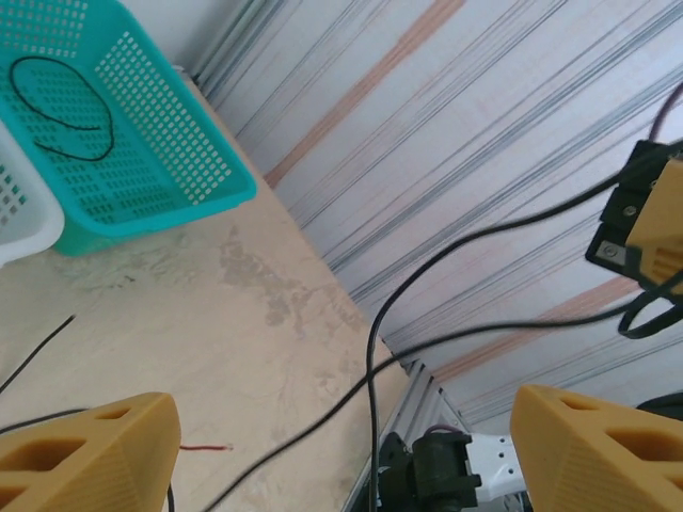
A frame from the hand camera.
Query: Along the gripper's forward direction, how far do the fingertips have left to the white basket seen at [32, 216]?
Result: 244 millimetres
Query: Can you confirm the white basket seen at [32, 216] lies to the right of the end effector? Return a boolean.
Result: False
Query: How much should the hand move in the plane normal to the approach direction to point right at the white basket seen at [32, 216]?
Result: Left by 251 millimetres / down by 48 millimetres
